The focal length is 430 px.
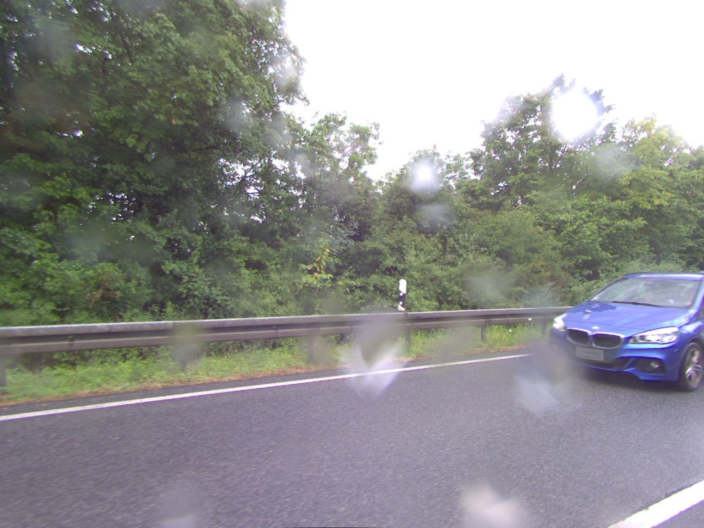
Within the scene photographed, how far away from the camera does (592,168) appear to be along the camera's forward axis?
61.1 ft

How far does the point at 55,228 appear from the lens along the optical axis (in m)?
7.77

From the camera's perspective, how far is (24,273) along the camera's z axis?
7.11 metres

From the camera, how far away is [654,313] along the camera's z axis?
21.4 feet

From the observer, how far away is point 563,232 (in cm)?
1576

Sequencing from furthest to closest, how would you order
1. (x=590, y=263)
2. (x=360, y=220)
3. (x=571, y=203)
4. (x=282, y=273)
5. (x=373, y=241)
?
(x=571, y=203)
(x=590, y=263)
(x=360, y=220)
(x=373, y=241)
(x=282, y=273)

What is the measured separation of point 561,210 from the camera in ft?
52.4

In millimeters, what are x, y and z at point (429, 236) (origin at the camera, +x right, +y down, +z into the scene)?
(2224, -762, 12614)

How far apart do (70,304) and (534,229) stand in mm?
14736

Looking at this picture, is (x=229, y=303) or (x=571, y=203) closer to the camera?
(x=229, y=303)

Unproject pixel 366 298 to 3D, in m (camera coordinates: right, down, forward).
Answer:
(0.35, 0.85, 10.94)

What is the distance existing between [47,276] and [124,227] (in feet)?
7.31

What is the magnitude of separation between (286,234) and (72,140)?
5755 mm

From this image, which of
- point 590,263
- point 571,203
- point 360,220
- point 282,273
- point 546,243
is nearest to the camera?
point 282,273

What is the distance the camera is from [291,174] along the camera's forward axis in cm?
1117

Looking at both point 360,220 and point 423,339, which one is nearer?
point 423,339

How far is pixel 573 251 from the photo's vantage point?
52.7 ft

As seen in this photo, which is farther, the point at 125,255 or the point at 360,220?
the point at 360,220

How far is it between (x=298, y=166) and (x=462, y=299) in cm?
531

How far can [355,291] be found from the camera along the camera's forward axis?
10.2 metres

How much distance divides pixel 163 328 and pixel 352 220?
8.29 metres

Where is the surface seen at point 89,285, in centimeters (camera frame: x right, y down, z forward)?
(-441, 34, 710)

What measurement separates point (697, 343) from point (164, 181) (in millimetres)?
9470
